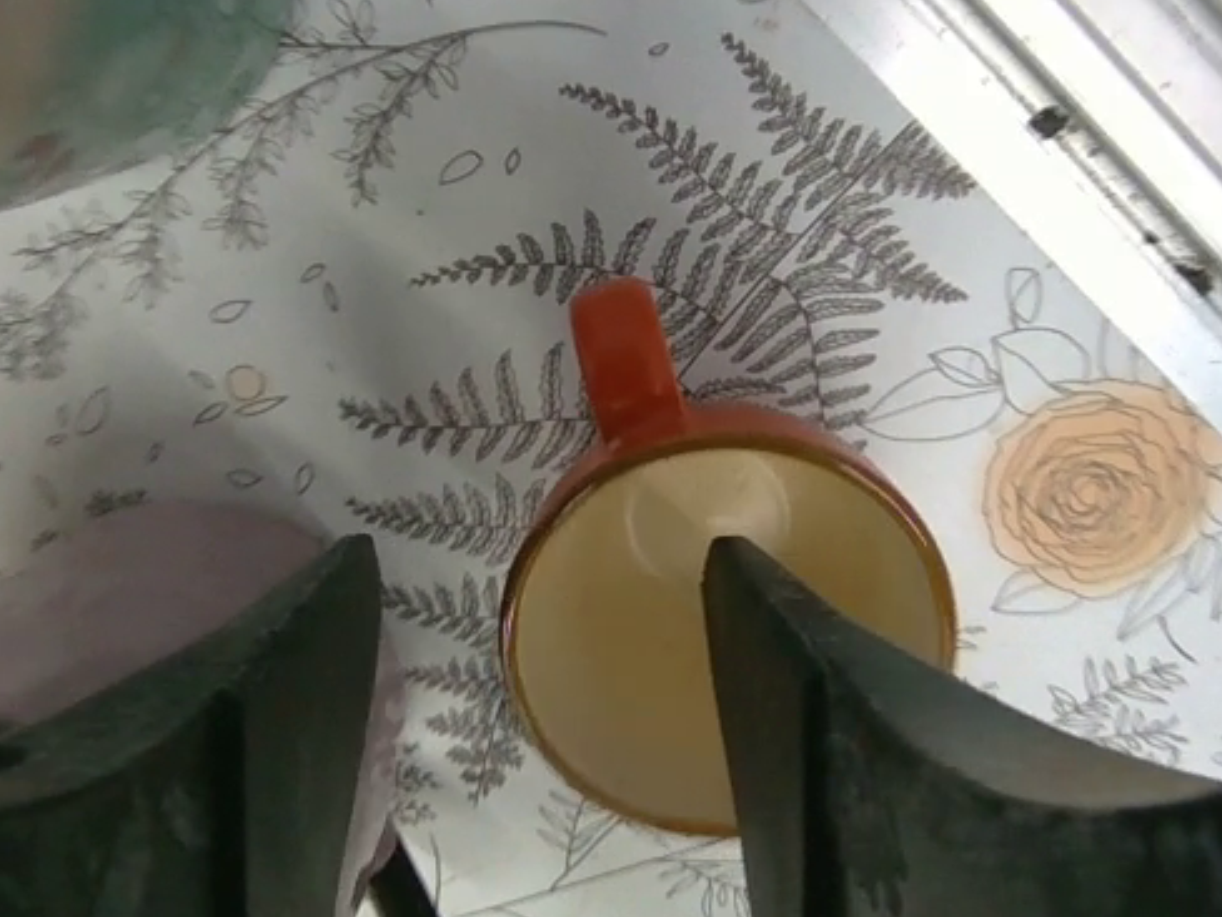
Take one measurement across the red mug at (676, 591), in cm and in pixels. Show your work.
Real size ≈ 6.2 cm
Opposite edges: (547, 757), (808, 424)
Apparent size = √((808 - 547)² + (757 - 424)²) = 423 px
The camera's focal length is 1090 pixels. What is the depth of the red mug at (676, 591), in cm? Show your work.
Distance from the camera = focal length · real size / apparent size = 1090 · 6.2 / 423 = 16.0 cm
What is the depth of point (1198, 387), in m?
0.206
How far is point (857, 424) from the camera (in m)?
0.199
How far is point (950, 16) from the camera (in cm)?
19.3
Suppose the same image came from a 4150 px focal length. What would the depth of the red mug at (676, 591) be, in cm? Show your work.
Distance from the camera = focal length · real size / apparent size = 4150 · 6.2 / 423 = 60.8 cm
